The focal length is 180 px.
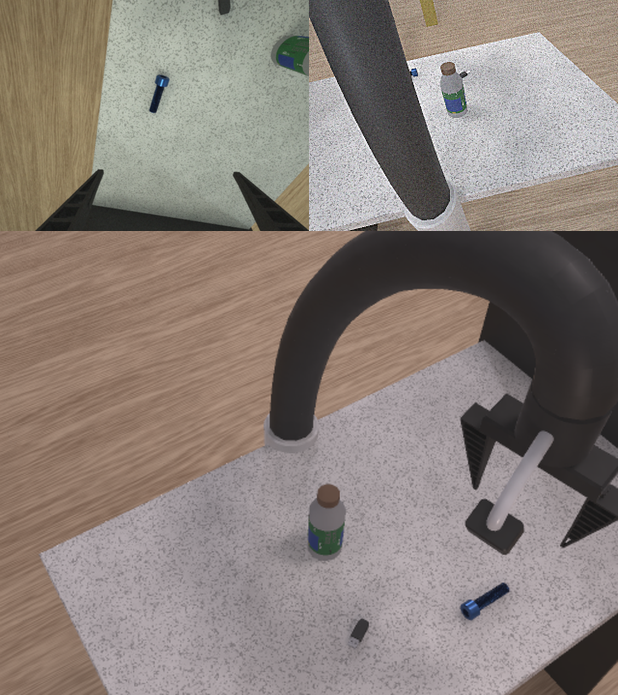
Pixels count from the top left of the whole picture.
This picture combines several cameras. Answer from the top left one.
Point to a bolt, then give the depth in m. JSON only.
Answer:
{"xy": [158, 92], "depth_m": 0.326}

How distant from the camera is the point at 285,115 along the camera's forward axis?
0.37m

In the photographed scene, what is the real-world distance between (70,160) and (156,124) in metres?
1.19

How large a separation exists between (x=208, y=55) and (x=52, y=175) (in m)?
1.54

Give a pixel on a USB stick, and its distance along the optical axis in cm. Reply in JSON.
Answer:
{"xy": [224, 3], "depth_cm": 27.0}

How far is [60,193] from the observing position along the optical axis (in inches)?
59.58

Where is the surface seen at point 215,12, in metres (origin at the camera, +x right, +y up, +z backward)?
(0.097, 0.164, -0.284)

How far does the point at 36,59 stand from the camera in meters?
0.99

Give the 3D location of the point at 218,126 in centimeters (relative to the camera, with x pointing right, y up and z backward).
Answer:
(13.8, -2.4, -38.5)

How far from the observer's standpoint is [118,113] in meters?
0.37

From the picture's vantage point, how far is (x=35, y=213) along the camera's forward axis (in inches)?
64.70

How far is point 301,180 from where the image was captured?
4.747 ft

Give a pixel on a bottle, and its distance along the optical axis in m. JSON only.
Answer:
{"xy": [299, 54], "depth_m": 0.253}

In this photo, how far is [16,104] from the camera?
1.11 meters

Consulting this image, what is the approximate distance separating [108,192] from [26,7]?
0.97 m

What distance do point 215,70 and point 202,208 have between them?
405 mm

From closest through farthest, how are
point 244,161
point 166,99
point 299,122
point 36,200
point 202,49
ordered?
point 202,49 < point 166,99 < point 299,122 < point 244,161 < point 36,200

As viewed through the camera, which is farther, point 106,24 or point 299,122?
point 106,24

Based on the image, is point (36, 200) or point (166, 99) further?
point (36, 200)

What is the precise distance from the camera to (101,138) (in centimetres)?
39.8
